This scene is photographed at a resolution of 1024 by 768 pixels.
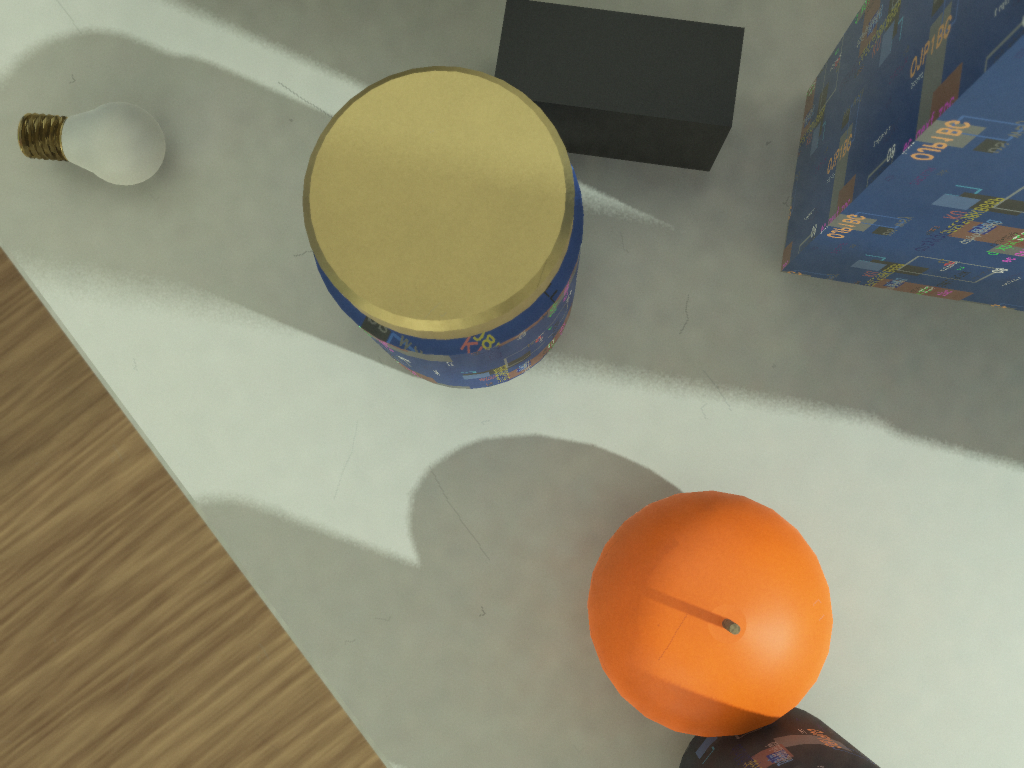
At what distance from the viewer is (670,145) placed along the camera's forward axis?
0.984 ft

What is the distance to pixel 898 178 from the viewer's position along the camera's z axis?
0.720 ft

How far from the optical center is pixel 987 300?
30.3 cm

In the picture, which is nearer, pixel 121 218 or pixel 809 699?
pixel 809 699

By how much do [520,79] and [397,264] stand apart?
0.092 m

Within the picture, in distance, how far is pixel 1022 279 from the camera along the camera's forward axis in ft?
0.907

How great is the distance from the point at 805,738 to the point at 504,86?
6.71 inches

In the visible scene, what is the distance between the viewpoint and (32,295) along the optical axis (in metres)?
1.149

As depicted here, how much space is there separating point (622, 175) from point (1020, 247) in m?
0.117

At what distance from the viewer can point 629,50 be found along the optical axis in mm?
283

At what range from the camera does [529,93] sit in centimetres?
28.2

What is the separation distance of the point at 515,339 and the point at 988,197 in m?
0.109

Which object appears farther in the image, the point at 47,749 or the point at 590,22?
the point at 47,749

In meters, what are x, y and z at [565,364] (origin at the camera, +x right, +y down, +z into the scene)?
(0.016, -0.006, 0.312)

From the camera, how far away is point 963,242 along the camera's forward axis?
254 millimetres

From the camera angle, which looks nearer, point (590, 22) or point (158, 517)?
point (590, 22)

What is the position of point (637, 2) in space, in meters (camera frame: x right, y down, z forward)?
(0.040, -0.122, 0.324)
